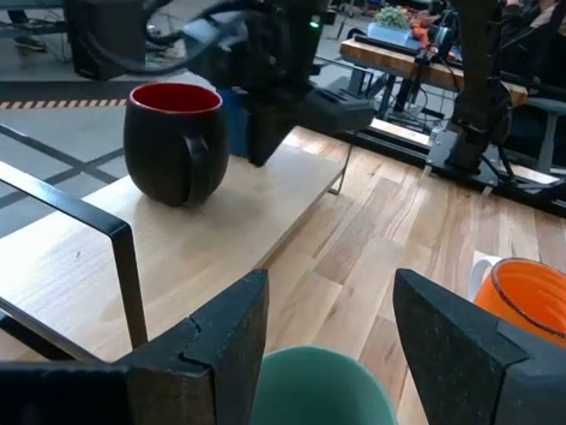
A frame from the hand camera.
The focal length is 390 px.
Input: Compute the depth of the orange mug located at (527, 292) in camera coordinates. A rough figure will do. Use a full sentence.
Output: From where the picture was taken, the orange mug located at (527, 292) is about 34 cm away.
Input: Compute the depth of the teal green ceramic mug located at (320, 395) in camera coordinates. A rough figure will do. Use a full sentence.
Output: From where the picture was taken, the teal green ceramic mug located at (320, 395) is about 24 cm away.
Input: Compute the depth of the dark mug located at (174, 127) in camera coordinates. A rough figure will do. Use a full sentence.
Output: From where the picture was taken, the dark mug located at (174, 127) is about 35 cm away.
